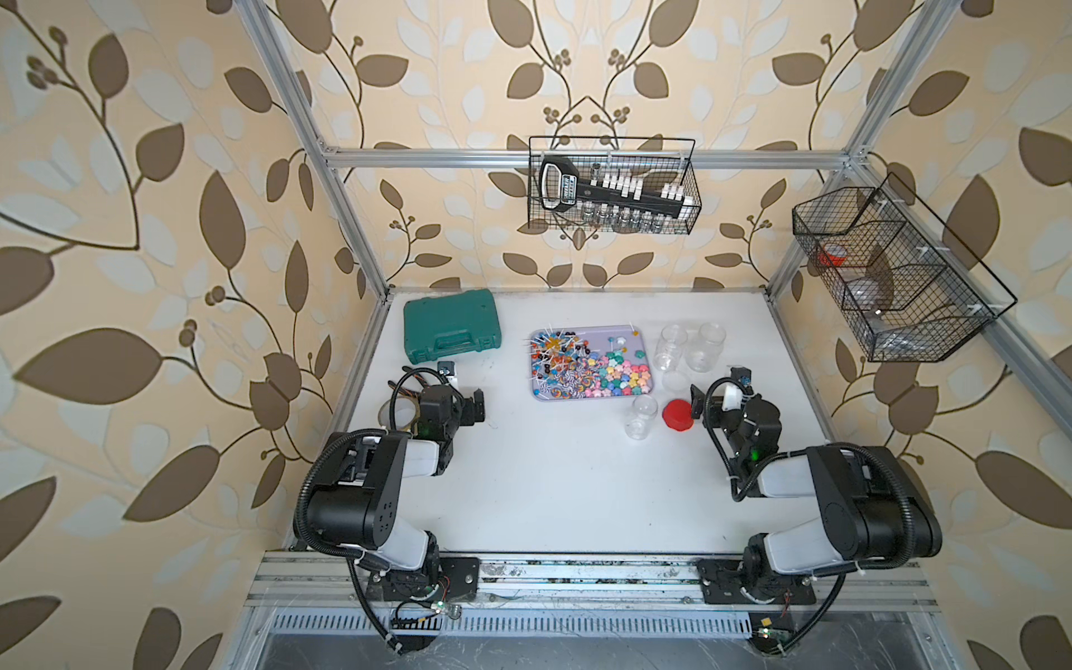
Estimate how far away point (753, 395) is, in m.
0.78
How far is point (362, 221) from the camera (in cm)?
109.0
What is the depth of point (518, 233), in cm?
110.9
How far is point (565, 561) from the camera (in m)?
0.78
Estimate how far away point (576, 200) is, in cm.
89.3
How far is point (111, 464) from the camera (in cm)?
51.7
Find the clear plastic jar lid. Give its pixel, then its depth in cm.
(674, 382), 104.0 cm
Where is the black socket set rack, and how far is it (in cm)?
(560, 186), 87.3 cm
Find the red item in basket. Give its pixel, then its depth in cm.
(836, 261), 83.3 cm
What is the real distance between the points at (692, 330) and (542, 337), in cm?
37.7
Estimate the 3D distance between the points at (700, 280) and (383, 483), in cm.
104.6
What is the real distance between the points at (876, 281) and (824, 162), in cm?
31.1
